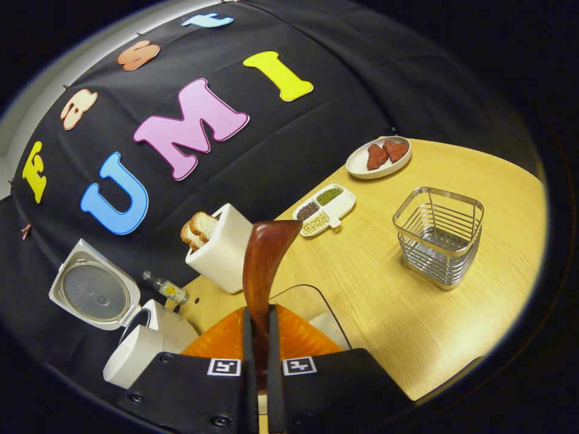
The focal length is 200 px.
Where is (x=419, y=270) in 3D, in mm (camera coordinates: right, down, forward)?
(179, 79, 209)

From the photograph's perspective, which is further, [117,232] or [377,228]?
[117,232]

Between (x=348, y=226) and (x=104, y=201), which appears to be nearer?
(x=348, y=226)

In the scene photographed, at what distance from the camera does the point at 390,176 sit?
0.408 meters

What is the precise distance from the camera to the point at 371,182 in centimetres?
44.3

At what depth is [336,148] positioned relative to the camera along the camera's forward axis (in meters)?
0.699

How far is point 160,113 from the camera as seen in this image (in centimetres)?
47.6

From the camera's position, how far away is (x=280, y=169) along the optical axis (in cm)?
67.5

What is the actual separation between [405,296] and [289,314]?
18.4 centimetres

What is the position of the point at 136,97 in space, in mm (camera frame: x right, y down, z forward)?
(-543, -530, 410)

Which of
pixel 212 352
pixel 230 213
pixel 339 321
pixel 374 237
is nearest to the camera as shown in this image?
pixel 212 352

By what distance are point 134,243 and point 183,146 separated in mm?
503

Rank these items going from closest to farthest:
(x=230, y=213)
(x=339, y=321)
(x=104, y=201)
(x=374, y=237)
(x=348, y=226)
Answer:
1. (x=339, y=321)
2. (x=374, y=237)
3. (x=348, y=226)
4. (x=230, y=213)
5. (x=104, y=201)

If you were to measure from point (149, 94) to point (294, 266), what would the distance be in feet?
2.680

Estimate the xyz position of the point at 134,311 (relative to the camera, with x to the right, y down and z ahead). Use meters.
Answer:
(-0.411, 0.299, 0.340)

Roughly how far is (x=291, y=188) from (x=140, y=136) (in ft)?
2.015

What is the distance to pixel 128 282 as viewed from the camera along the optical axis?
32.6 cm

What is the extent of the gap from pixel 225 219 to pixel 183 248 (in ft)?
1.374

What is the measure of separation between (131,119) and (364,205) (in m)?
0.828

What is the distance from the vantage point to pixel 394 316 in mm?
192

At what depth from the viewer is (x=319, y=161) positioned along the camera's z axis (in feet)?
2.299

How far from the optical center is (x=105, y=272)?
0.286 metres

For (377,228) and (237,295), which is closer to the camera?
(377,228)
